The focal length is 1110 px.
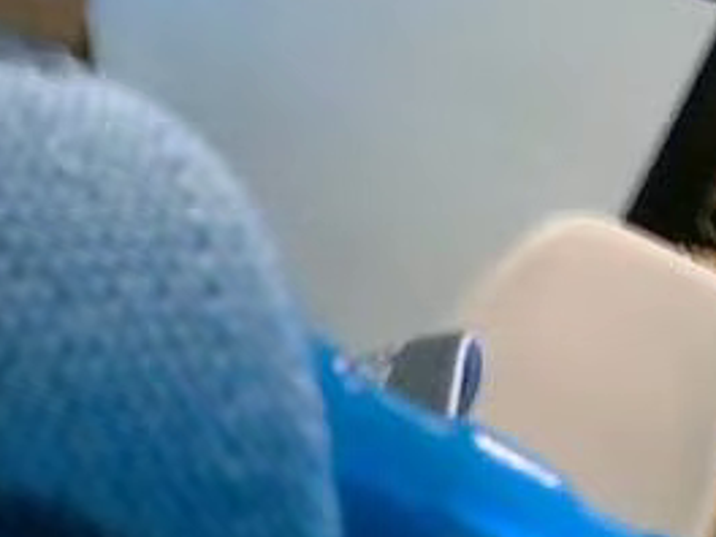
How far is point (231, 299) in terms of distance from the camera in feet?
0.19

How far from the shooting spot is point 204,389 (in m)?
0.06

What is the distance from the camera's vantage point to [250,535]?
0.06 meters

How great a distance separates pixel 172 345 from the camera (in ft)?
0.18

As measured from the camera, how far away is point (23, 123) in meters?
0.06

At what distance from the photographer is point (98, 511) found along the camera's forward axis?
0.06m
